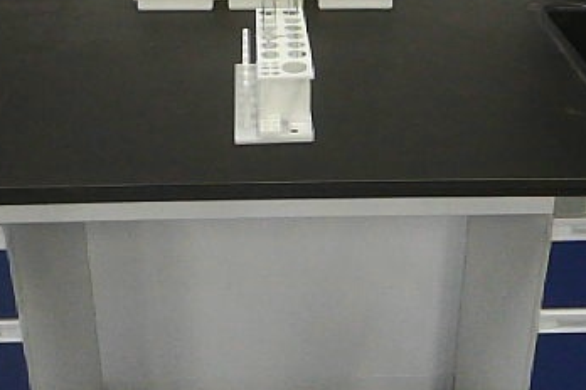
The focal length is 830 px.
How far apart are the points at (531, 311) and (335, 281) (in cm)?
44.2
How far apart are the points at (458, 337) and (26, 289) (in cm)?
83.7
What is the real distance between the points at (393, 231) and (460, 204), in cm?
45.1
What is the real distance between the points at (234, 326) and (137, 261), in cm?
22.7
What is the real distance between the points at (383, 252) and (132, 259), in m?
0.441
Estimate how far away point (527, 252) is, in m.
1.127
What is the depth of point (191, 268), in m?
1.467
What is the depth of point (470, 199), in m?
0.993
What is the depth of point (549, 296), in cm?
107.9
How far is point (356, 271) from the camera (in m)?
1.478
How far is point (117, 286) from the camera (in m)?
1.476
